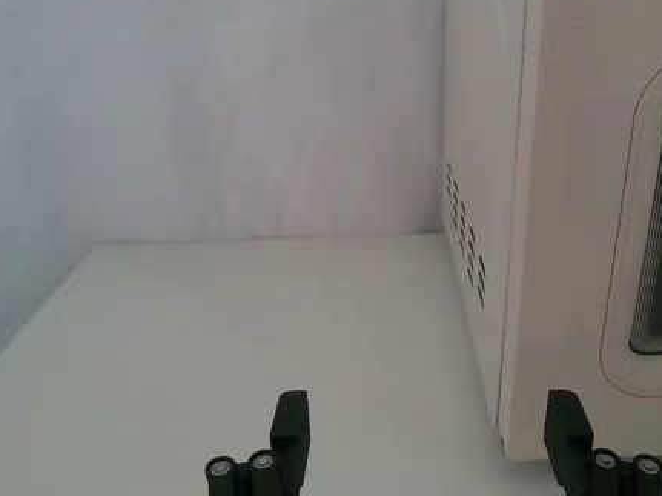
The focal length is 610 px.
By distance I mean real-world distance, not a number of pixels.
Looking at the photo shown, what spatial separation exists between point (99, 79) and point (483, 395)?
392 millimetres

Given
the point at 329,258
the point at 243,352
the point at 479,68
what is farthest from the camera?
the point at 329,258

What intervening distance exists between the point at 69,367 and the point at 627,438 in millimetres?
343

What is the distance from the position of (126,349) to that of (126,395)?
0.050m

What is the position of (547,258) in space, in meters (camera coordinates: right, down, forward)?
(0.090, 0.005, 0.247)

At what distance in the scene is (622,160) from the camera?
22.4 centimetres

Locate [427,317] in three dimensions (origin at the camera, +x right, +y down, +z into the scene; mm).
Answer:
(71, 50, 443)

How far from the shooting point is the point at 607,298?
0.254m

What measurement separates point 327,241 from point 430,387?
0.215 m

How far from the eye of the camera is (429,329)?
0.429 metres

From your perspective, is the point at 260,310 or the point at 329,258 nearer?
the point at 260,310

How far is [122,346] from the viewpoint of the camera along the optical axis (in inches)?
17.40

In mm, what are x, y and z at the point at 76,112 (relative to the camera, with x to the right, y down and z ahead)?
(-214, -115, 529)

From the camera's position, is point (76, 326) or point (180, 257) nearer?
point (76, 326)

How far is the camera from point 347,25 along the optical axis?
18.79 inches

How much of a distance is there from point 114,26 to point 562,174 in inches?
15.80

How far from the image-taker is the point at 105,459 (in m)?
0.350

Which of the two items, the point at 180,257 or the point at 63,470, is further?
the point at 180,257

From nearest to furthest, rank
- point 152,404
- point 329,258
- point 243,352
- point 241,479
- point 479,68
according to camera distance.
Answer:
point 241,479, point 479,68, point 152,404, point 243,352, point 329,258

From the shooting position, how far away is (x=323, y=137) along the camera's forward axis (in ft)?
1.719

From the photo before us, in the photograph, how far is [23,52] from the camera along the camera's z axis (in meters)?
0.508

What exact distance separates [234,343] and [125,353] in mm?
73

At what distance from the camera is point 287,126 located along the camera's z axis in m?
0.522
